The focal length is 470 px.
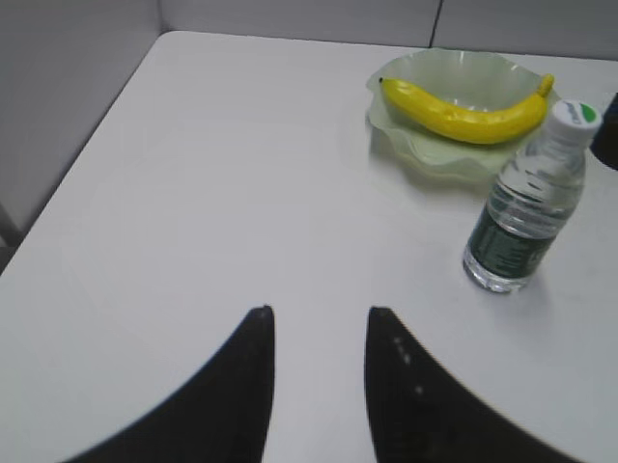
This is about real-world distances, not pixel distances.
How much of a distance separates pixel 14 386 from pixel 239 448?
361 mm

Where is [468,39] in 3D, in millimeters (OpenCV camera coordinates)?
(227, -248, 680)

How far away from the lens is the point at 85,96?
21.05 inches

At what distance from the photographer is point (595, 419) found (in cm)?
34.5

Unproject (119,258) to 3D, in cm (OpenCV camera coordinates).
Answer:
(-17.2, 4.0, 43.2)

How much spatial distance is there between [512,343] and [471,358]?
0.038 metres

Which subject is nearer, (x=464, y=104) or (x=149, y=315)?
(x=149, y=315)

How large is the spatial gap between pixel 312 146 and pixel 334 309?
0.697 ft

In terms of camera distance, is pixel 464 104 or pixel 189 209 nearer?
pixel 189 209

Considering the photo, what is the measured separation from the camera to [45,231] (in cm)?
45.1

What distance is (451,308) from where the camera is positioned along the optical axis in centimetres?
40.4

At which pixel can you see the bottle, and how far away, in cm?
[526,206], 34.2 cm

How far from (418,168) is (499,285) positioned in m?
0.159

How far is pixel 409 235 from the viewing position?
0.455 meters

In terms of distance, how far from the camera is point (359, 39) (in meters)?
0.698

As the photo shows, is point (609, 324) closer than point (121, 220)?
Yes

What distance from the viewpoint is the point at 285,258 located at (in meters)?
0.434

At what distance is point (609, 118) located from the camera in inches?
20.41
